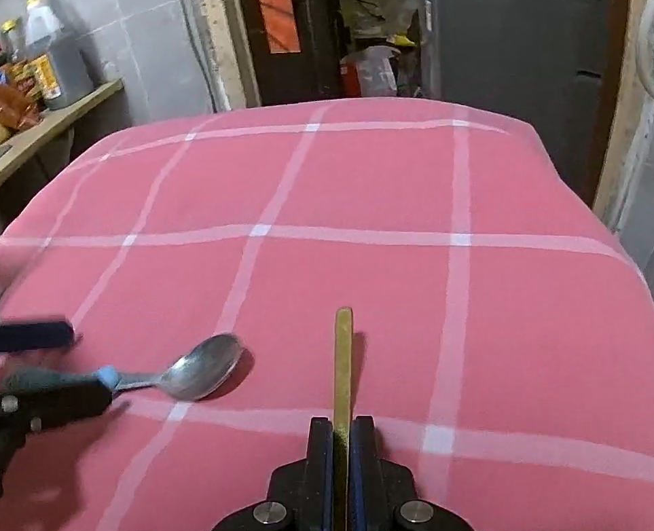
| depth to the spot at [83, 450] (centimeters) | 14 |
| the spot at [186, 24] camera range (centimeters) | 62 |
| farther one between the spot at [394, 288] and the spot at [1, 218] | spot at [1, 218] |
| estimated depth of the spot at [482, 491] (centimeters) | 10 |
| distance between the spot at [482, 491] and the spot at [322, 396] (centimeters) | 7 |
